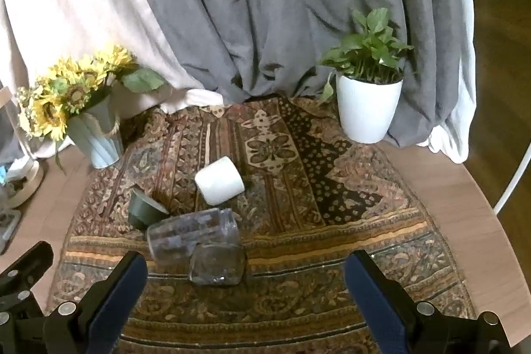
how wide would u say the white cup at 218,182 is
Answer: 6.7 cm
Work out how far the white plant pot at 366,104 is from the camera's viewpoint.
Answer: 44.9 cm
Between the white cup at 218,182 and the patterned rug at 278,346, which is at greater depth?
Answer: the white cup
